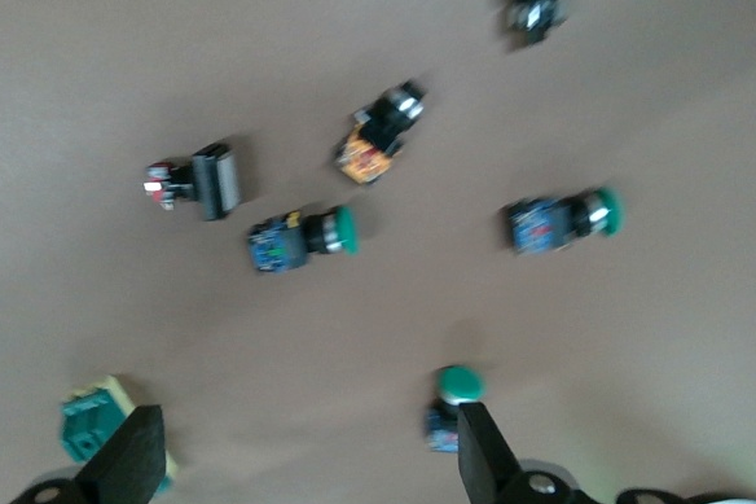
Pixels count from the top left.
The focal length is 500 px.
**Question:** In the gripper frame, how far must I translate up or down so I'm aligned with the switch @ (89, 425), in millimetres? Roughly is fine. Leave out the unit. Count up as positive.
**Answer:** -131

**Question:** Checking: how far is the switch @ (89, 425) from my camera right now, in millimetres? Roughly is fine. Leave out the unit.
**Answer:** 413

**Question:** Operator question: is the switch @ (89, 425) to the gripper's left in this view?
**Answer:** yes

